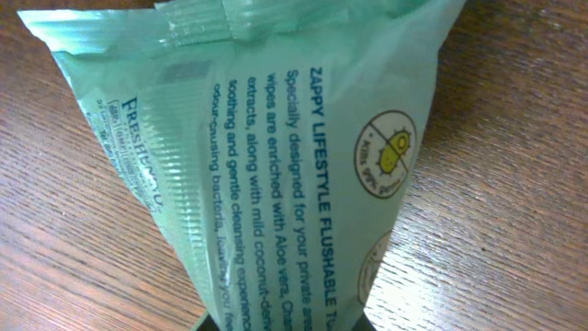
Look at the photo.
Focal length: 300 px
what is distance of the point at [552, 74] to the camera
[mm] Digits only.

72

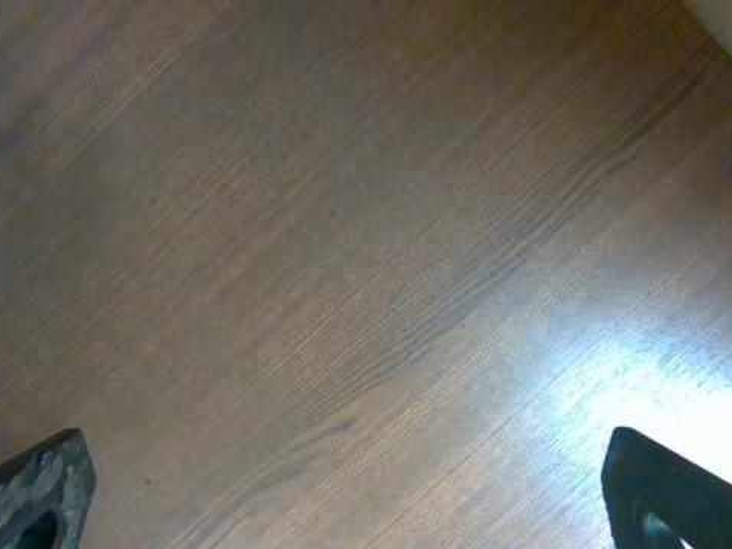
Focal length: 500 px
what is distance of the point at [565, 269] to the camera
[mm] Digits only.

356

